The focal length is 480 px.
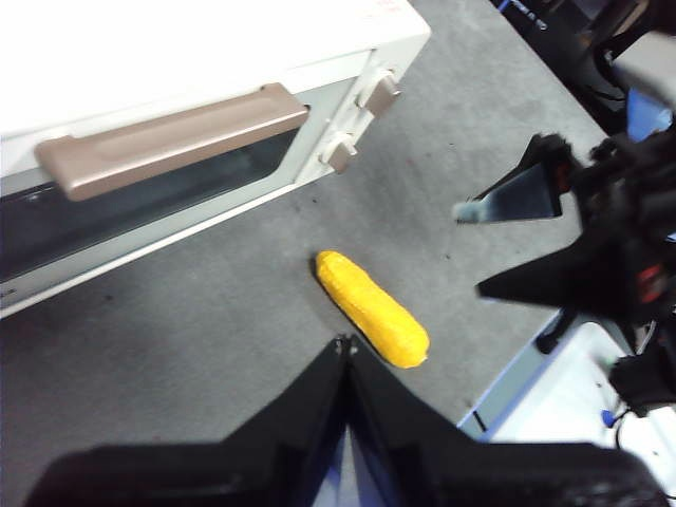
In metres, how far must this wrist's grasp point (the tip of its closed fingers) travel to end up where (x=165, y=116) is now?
0.17

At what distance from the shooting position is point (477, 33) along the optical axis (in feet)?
2.68

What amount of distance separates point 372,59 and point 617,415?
471 mm

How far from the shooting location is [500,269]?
57.0 centimetres

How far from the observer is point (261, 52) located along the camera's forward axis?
262 mm

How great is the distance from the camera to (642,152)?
0.24 meters

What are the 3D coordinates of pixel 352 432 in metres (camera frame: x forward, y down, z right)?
(0.112, 0.042, 0.001)

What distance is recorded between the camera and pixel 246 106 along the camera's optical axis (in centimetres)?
25.5

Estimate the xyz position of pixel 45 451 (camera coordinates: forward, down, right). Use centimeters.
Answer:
(30.8, 12.7, -19.3)

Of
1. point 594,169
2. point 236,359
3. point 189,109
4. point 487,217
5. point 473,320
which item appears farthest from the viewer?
point 473,320

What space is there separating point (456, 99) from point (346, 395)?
659 millimetres

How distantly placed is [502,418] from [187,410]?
0.993 ft

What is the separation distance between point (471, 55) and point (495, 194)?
1.814 feet

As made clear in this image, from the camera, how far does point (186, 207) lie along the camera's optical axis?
354 millimetres

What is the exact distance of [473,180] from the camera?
62.6 centimetres

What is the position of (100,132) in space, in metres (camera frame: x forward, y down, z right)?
(0.214, -0.054, -0.109)

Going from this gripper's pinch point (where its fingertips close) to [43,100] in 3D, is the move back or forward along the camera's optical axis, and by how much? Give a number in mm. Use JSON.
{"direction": "forward", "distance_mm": 72}

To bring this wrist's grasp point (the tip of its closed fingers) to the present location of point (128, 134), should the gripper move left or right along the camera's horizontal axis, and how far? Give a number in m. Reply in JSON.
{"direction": "left", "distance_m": 0.100}

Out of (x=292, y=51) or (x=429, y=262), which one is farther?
(x=429, y=262)

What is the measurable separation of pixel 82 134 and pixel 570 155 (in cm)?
27.4

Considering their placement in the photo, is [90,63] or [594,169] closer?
[90,63]

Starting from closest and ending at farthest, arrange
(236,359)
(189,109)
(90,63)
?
(90,63) → (189,109) → (236,359)

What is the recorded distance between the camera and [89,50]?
0.707 feet

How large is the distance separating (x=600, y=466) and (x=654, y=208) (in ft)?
0.68

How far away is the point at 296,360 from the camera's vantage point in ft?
1.34

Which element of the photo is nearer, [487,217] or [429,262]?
[487,217]

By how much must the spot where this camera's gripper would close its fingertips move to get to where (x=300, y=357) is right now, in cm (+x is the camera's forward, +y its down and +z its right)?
(28.8, 5.9, -4.0)
